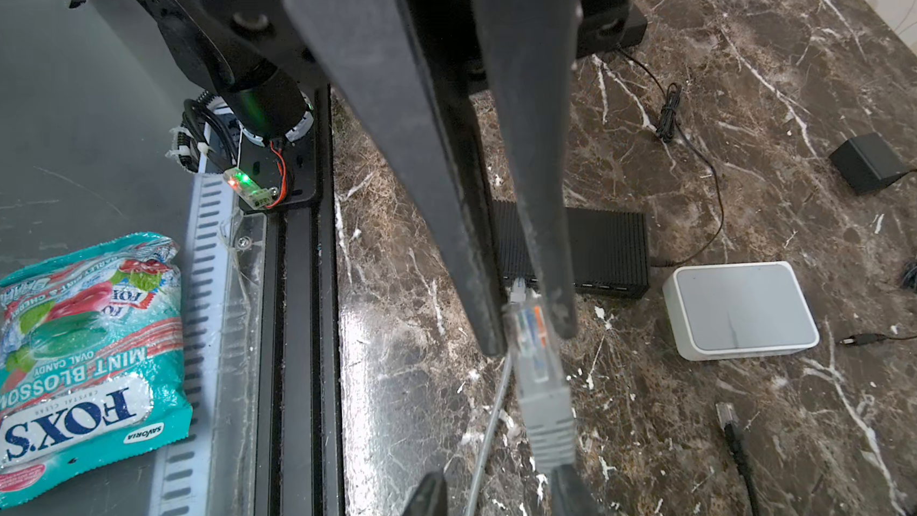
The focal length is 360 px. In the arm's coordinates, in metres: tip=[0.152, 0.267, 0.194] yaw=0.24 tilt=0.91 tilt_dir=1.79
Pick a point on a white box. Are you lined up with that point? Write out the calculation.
White box: at (739, 312)
Where the gripper would land if lowered vertically: (489, 472)
Gap right in the image ≈ 0.198 m
Gap up in the image ≈ 0.107 m
Image right, in the arm's axes = (cos(yaw), sin(yaw)) = (cos(0.24), sin(0.24)) = (0.971, 0.238)
Image up, in the arm's axes = (-sin(yaw), cos(yaw)) = (-0.238, 0.971)
Move = gap right · image right + gap up · image up = 0.198 · (0.971, 0.238) + 0.107 · (-0.238, 0.971) = (0.167, 0.151) m
New position = tip + move = (0.152, 0.267) + (0.167, 0.151) = (0.319, 0.418) m
Length of the move = √(0.167² + 0.151²) = 0.225 m
Lined up (within 0.02 m)? 0.225 ≥ 0.02, so no
